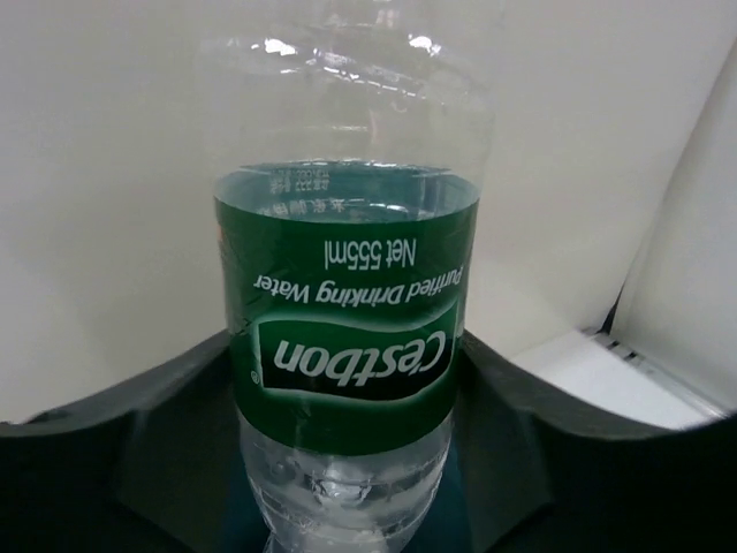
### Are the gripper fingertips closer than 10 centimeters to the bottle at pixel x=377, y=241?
yes

